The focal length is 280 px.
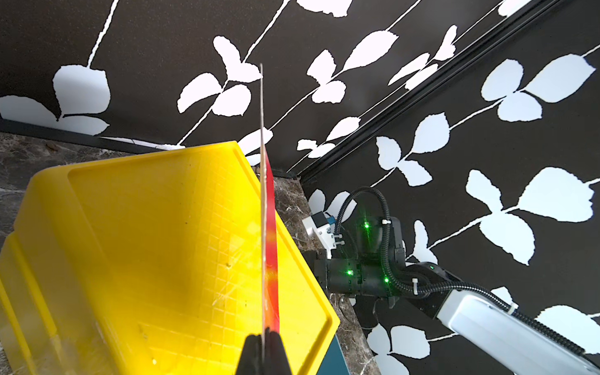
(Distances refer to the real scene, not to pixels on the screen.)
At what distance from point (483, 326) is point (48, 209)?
1.538 ft

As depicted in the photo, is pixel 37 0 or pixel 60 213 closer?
pixel 60 213

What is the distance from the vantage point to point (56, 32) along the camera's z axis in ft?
0.926

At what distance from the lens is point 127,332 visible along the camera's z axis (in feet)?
0.431

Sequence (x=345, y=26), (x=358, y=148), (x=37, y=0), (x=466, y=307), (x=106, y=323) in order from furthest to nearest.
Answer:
1. (x=358, y=148)
2. (x=345, y=26)
3. (x=466, y=307)
4. (x=37, y=0)
5. (x=106, y=323)

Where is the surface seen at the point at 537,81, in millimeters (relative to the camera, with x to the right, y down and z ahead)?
(480, -205, 658)

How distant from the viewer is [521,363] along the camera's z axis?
1.211 feet

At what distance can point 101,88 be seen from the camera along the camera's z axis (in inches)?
14.28

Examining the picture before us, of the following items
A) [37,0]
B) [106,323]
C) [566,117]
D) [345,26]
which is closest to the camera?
[106,323]

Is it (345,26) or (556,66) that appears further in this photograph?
(556,66)

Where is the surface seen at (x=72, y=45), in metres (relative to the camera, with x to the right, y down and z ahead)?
(-0.276, -0.162, 0.301)

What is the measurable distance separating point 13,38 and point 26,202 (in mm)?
259

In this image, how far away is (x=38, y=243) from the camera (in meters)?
0.143

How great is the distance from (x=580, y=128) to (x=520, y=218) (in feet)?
0.612

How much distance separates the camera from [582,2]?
2.071 ft

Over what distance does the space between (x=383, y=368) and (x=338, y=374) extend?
0.588 meters

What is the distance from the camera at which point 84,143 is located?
38.8 cm

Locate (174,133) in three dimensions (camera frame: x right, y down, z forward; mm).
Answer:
(-242, -98, 508)

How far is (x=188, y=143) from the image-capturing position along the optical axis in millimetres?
556

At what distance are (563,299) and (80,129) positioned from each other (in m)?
0.920

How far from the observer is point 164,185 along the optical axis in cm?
19.3

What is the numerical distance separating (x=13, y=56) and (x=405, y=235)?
2.685 ft

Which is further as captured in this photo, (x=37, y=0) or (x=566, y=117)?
(x=566, y=117)
